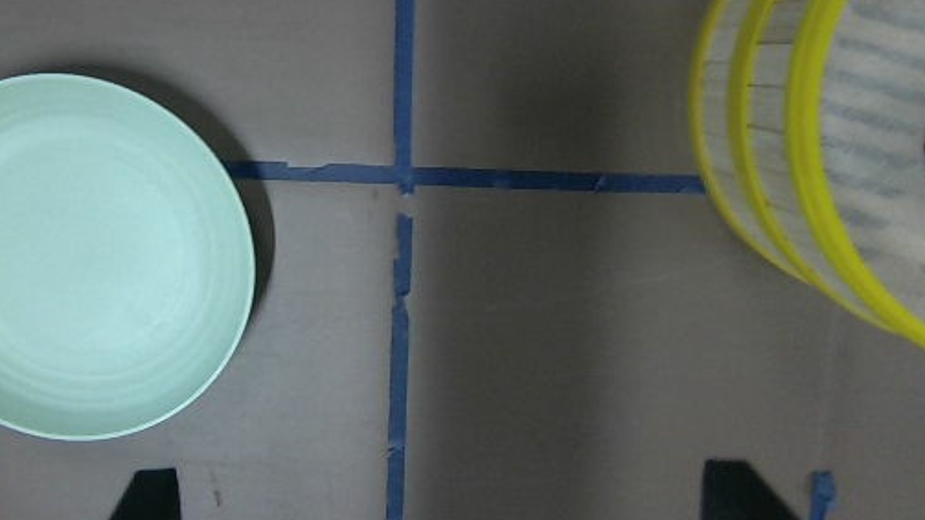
Quick one: fingertip distance to the green plate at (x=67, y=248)? Give it in inches. No need to be exact. Say it as you would aloud.

fourteen inches

